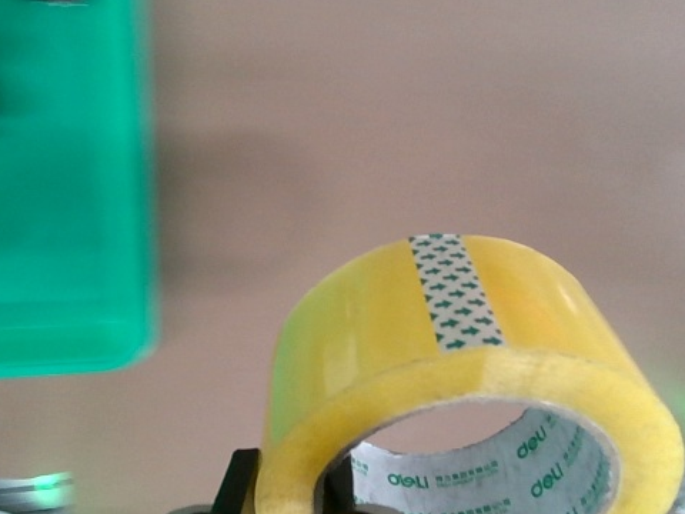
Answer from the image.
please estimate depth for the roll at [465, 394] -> About 119 millimetres.
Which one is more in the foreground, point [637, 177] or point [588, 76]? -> Looks like point [588, 76].
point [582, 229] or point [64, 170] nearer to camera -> Going with point [64, 170].
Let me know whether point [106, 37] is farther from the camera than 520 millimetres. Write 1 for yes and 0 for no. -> 0
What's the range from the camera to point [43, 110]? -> 334 millimetres.
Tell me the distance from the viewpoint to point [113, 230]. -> Approximately 381 millimetres.
